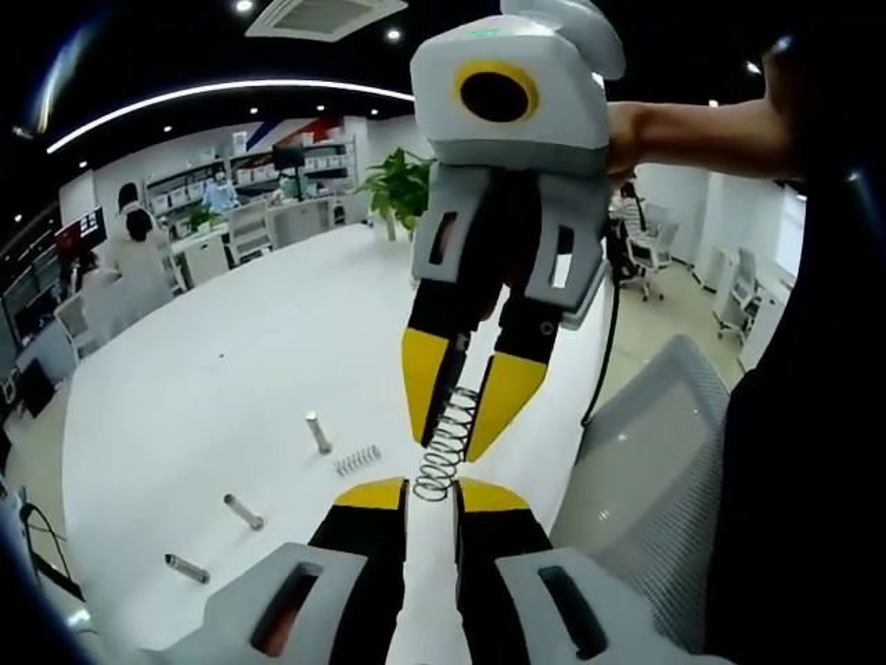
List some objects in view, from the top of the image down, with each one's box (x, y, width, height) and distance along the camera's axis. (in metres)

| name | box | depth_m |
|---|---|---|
| black computer monitor | [273, 145, 32, 27] | 2.988 |
| green potted plant | [357, 148, 78, 93] | 0.711 |
| white office chair | [228, 200, 47, 65] | 2.372 |
| white office chair | [627, 220, 51, 81] | 2.355 |
| silver metal pin | [306, 411, 26, 45] | 0.295 |
| silver metal pin | [224, 493, 42, 39] | 0.202 |

